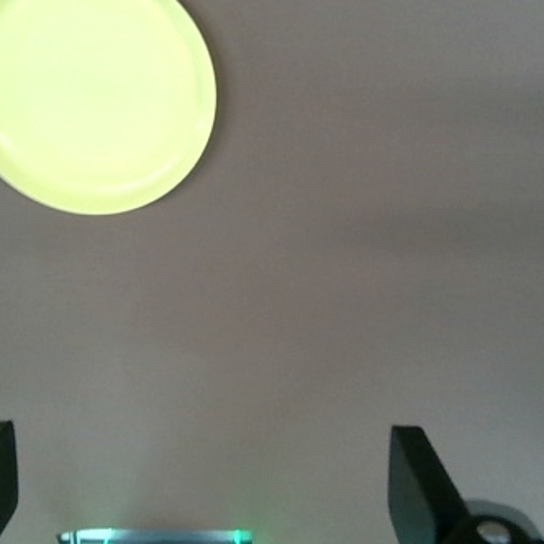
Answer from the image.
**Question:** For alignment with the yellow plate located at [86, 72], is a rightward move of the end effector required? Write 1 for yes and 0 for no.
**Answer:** 0

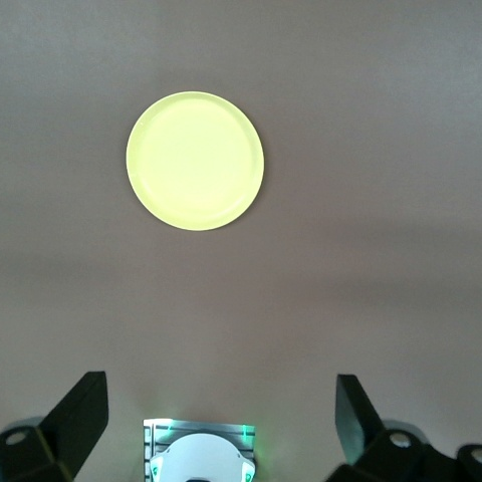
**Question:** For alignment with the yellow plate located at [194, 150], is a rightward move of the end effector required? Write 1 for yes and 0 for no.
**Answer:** 0

